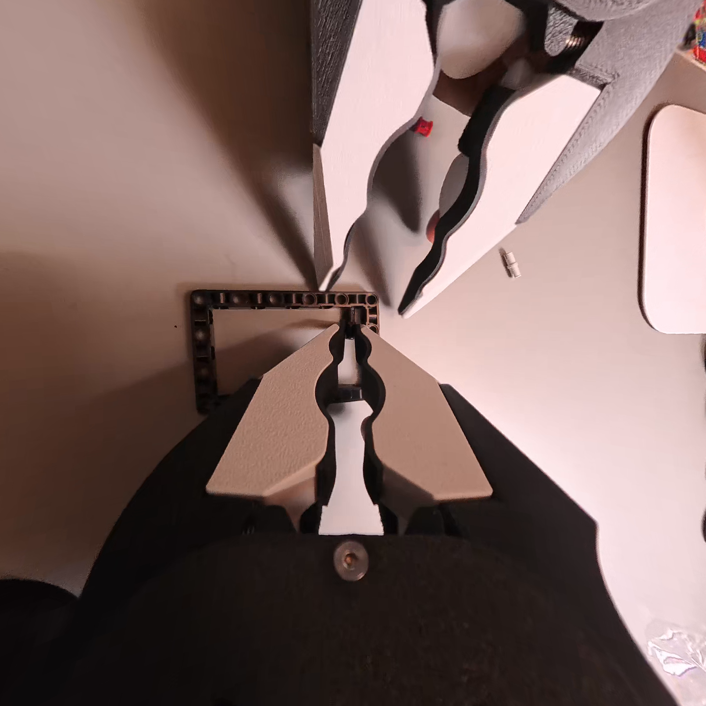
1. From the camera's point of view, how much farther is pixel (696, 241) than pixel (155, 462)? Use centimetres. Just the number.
9.9
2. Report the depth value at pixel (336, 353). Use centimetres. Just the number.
11.9
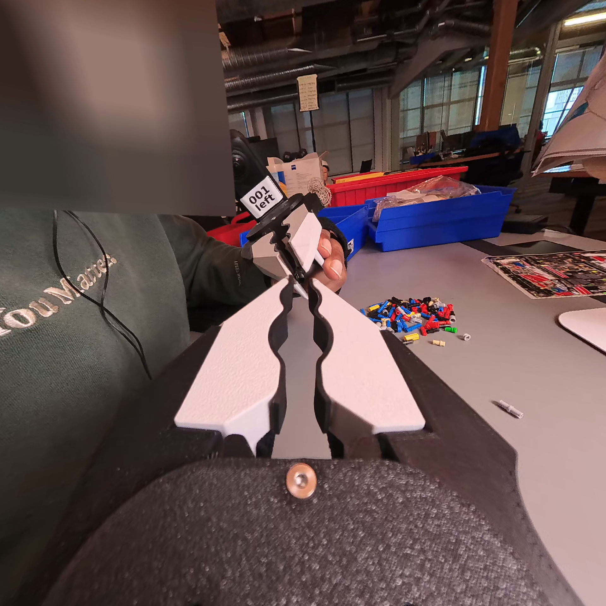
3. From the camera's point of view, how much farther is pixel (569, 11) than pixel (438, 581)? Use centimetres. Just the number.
343.2
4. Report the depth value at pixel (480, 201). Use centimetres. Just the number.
54.2
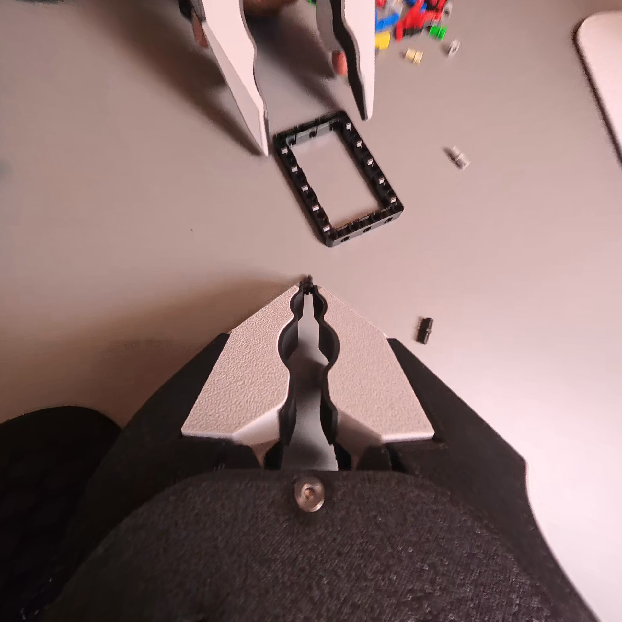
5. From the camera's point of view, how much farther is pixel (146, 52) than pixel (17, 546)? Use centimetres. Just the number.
8.2
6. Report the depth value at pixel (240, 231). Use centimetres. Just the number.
17.0
